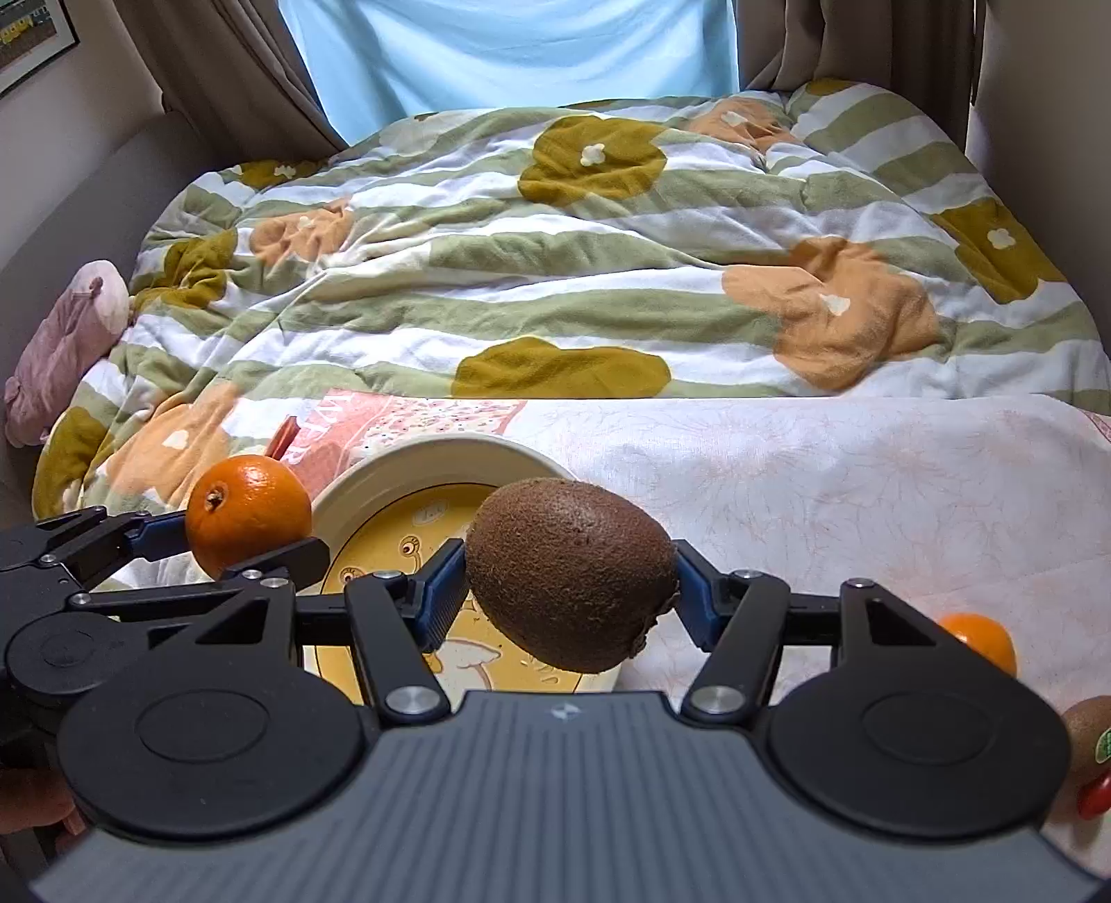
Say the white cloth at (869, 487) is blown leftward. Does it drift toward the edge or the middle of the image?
The middle
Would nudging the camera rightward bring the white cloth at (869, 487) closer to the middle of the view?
Yes
